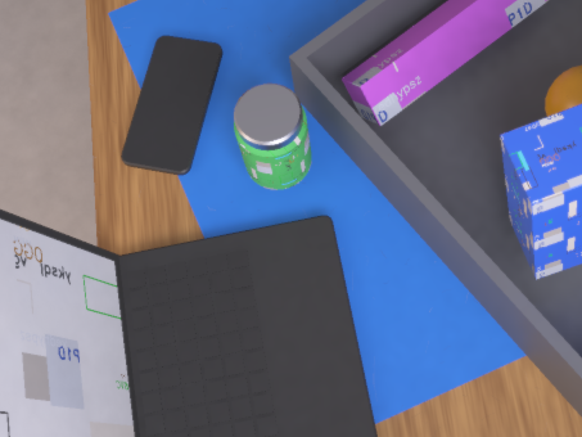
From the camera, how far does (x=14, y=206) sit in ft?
6.158

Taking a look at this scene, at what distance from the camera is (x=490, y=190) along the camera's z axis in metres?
0.800

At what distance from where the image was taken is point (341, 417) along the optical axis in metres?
0.730

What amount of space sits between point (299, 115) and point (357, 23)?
0.396 feet

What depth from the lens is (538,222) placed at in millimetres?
623

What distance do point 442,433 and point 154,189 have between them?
1.139ft

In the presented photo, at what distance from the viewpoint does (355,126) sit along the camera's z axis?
0.754 meters

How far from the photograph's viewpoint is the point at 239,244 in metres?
0.791

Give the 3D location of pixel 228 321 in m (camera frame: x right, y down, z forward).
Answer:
(-0.056, 0.091, 0.766)

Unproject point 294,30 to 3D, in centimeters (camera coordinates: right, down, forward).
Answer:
(0.4, -18.8, 88.0)

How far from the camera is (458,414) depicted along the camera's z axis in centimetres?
73.6

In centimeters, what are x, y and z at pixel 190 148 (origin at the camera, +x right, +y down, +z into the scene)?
(-9.6, -6.7, 83.4)

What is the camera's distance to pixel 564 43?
846 millimetres

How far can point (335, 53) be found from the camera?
2.666 ft
